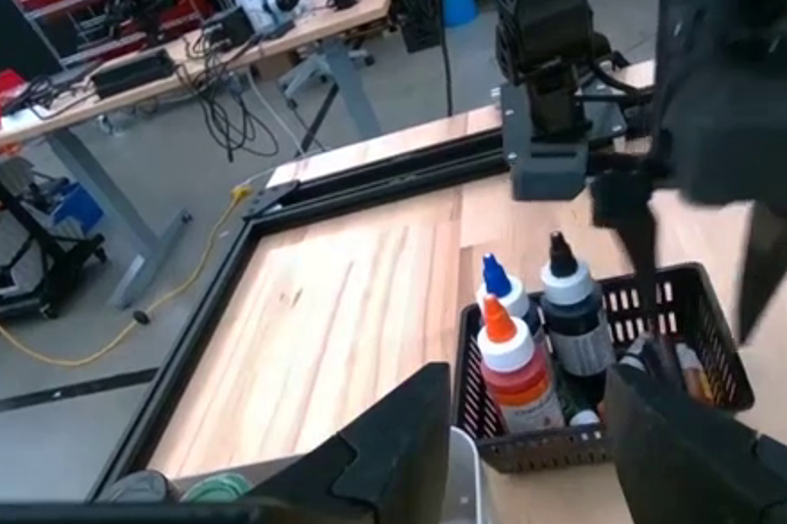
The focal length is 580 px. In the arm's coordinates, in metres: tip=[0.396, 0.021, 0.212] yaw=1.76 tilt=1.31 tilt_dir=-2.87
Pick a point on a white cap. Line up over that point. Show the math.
White cap: at (567, 288)
Going straight down, the gripper lands: below the image
Error right in the image ≈ 0.005 m
Error up in the image ≈ 0.172 m
Image right, in the arm's axes = (cos(yaw), sin(yaw)) = (cos(1.76), sin(1.76)) = (-0.188, 0.982)
Image up, in the arm's axes = (-sin(yaw), cos(yaw)) = (-0.982, -0.188)
Move = error right × image right + error up × image up = 0.005 × (-0.188, 0.982) + 0.172 × (-0.982, -0.188) = (-0.170, -0.027) m
Target = tip + move = (0.396, 0.021) + (-0.170, -0.027) = (0.226, -0.006) m
Length of the move = √((-0.170)² + (-0.027)²) = 0.172 m
Already lined up (within 0.02 m)? 0.172 ≥ 0.02, so no
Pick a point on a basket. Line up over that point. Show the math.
Basket: at (555, 447)
Going straight down, the gripper lands: below the image
Error right in the image ≈ -0.021 m
Error up in the image ≈ 0.125 m
Image right, in the arm's axes = (cos(yaw), sin(yaw)) = (cos(1.76), sin(1.76)) = (-0.188, 0.982)
Image up, in the arm's axes = (-sin(yaw), cos(yaw)) = (-0.982, -0.188)
Move = error right × image right + error up × image up = -0.021 × (-0.188, 0.982) + 0.125 × (-0.982, -0.188) = (-0.119, -0.044) m
Target = tip + move = (0.396, 0.021) + (-0.119, -0.044) = (0.277, -0.023) m
Length of the move = √((-0.119)² + (-0.044)²) = 0.127 m
Already lined up (within 0.02 m)? 0.127 ≥ 0.02, so no
